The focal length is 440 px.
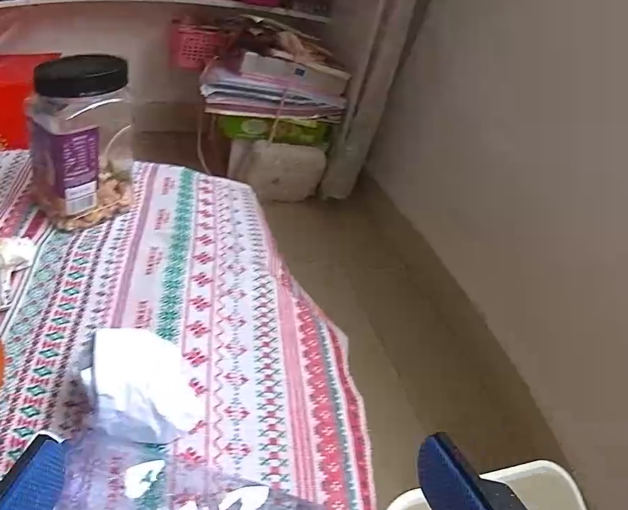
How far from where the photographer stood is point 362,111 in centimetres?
96.5

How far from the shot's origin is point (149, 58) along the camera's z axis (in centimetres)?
110.9

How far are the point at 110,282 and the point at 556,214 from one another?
0.652 metres

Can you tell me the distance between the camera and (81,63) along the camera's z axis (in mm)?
345

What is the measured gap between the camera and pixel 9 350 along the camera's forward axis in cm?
27.0

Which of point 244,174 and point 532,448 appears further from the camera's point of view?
point 244,174

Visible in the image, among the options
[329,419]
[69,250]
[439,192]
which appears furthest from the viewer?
[439,192]

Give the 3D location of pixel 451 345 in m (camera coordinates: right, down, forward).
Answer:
(0.277, 0.169, 0.821)

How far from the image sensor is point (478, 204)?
0.802 meters

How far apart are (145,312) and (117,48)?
104.6 cm

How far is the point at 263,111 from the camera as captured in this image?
0.919m

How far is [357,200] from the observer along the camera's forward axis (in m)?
1.140

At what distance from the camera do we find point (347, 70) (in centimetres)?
97.6

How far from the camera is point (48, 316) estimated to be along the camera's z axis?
1.017ft

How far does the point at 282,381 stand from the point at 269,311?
75 millimetres

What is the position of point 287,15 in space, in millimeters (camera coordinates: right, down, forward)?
(-44, -639, 1033)

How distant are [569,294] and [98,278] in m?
0.653

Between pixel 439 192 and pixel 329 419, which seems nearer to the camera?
pixel 329 419

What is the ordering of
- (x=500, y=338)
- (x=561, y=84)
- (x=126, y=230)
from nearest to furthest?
(x=126, y=230)
(x=561, y=84)
(x=500, y=338)

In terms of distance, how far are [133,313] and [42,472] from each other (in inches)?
10.70

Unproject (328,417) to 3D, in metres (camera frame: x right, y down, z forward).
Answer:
(0.013, 0.120, 0.309)

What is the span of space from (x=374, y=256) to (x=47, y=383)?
2.653 ft

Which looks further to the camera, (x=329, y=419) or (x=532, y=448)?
(x=532, y=448)
